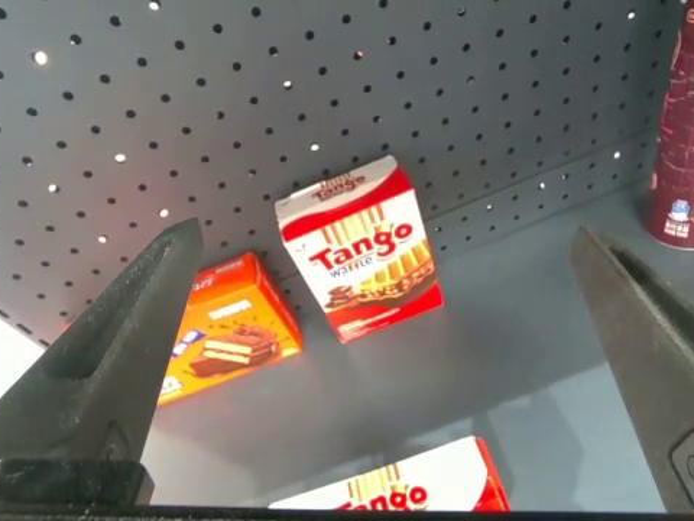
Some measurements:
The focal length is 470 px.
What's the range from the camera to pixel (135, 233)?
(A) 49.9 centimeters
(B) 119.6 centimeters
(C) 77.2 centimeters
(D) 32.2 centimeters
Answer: (D) 32.2 centimeters
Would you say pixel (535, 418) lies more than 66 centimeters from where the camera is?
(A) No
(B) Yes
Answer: (A) No
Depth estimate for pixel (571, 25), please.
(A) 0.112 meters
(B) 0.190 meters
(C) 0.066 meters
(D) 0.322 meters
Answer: (D) 0.322 meters
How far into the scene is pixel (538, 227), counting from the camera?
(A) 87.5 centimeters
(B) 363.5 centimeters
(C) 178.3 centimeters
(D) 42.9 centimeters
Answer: (D) 42.9 centimeters
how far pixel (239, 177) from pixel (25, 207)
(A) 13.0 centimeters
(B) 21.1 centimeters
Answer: (A) 13.0 centimeters
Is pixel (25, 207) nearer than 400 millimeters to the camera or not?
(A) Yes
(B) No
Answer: (A) Yes
